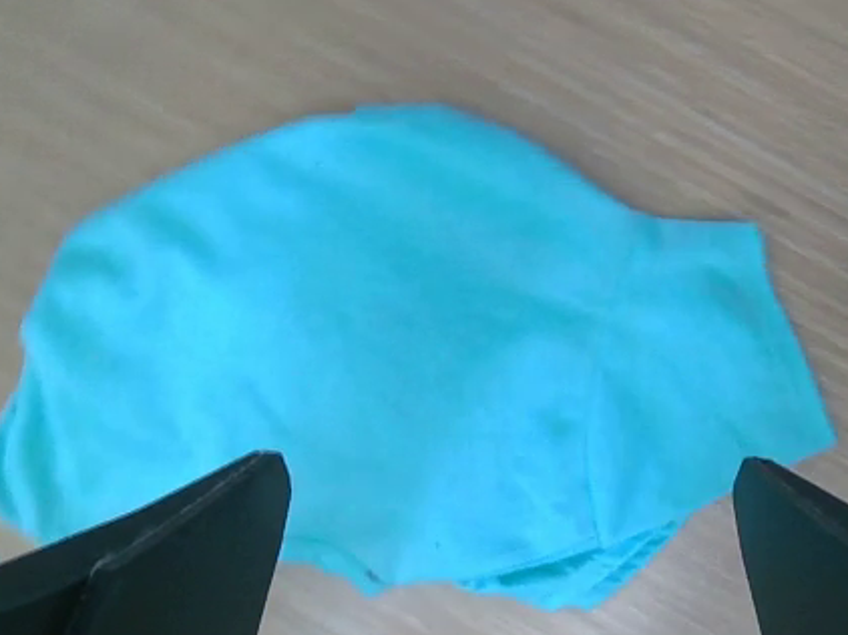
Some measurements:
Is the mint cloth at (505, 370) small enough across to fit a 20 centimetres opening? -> No.
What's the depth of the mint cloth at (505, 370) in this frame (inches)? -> The mint cloth at (505, 370) sits about 16.5 inches away.
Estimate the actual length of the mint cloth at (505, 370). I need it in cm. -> I'd put the mint cloth at (505, 370) at 42.5 centimetres.
